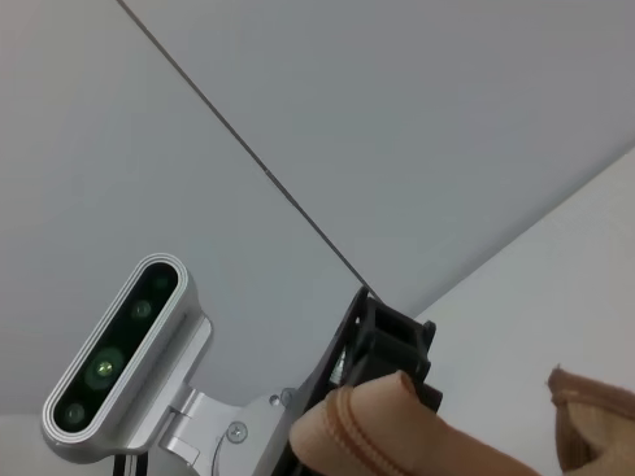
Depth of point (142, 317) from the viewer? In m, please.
0.350 m
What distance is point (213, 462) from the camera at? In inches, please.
12.8 in
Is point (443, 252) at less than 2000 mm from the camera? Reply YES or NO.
YES
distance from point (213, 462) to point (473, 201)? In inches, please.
22.1 in
